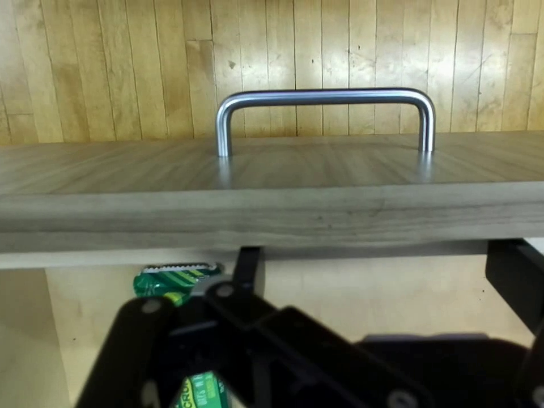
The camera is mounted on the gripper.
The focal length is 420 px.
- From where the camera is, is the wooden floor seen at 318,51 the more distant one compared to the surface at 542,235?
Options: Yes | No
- Yes
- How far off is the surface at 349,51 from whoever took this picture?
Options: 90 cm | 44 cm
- 90 cm
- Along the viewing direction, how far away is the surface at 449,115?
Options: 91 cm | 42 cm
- 91 cm
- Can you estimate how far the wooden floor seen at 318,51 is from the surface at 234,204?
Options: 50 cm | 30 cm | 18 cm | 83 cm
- 83 cm
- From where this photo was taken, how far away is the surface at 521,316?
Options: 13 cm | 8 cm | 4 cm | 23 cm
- 13 cm
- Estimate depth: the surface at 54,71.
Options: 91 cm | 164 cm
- 91 cm
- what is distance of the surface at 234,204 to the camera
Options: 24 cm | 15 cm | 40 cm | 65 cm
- 15 cm
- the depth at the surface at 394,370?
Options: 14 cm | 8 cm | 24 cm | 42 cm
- 8 cm
